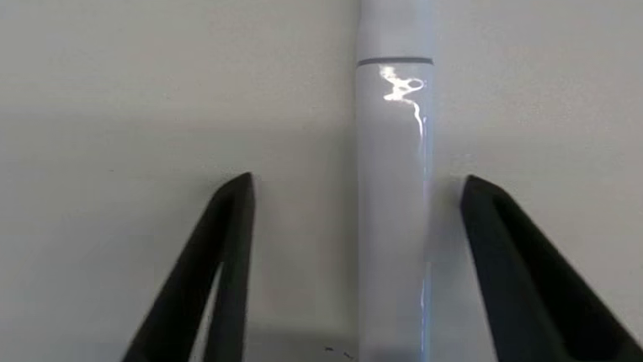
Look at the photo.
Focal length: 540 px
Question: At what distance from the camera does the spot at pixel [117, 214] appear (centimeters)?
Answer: It's roughly 12.8 centimeters from the lens.

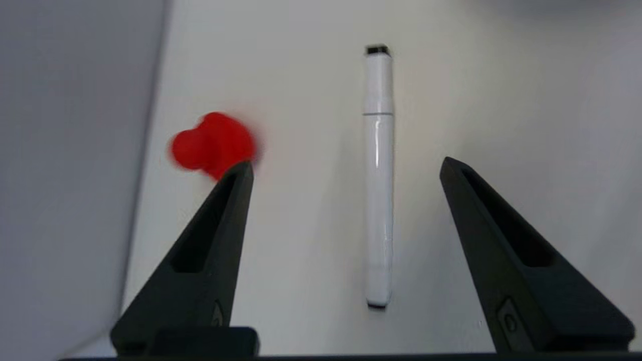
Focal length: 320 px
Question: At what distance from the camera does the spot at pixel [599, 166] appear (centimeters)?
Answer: It's roughly 15.9 centimeters from the lens.

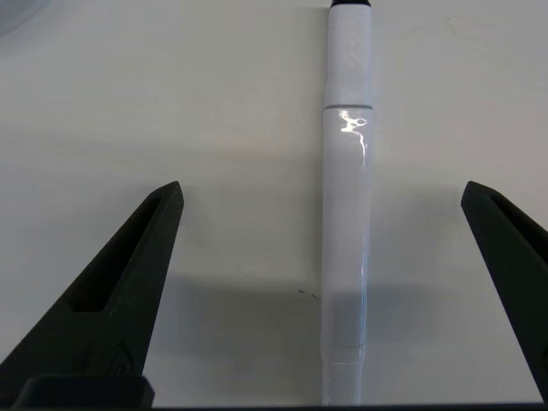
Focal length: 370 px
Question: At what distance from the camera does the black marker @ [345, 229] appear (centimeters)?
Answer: It's roughly 12.5 centimeters from the lens.

